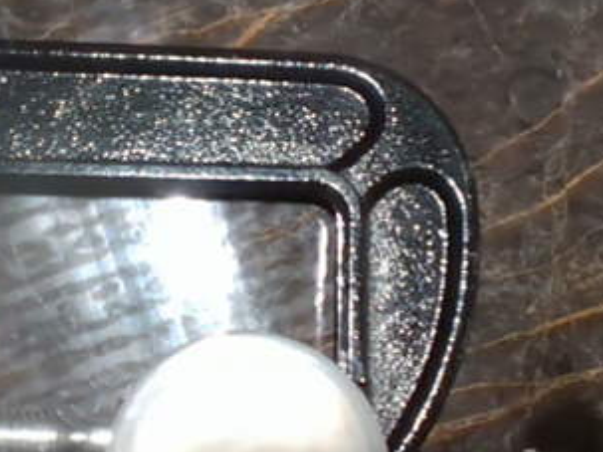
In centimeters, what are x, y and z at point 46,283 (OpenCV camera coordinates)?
(-8.1, 1.8, 28.0)

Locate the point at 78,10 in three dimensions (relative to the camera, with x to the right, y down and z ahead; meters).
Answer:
(-0.073, -0.071, 0.294)

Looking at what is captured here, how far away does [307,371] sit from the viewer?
0.651ft

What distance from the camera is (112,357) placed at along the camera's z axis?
280 mm

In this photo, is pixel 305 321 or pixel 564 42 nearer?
pixel 305 321

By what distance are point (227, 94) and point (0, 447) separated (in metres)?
0.127

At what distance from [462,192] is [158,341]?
105 millimetres

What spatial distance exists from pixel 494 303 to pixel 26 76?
0.165 metres

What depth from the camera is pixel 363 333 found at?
0.274 metres

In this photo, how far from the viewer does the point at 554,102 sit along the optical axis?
30.9 centimetres

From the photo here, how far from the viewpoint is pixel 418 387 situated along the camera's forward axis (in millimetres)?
273

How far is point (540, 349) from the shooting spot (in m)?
0.297

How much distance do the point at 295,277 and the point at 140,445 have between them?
0.107 meters

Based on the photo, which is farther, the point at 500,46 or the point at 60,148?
the point at 500,46

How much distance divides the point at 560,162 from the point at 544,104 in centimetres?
1.9

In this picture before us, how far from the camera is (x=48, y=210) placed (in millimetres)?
283

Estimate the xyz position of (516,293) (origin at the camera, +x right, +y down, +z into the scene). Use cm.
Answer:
(6.8, 2.2, 29.8)

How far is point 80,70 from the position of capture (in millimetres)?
280

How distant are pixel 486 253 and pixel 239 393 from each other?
129 mm

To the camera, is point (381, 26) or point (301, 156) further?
point (381, 26)

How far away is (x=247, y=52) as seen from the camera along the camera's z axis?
0.939 ft
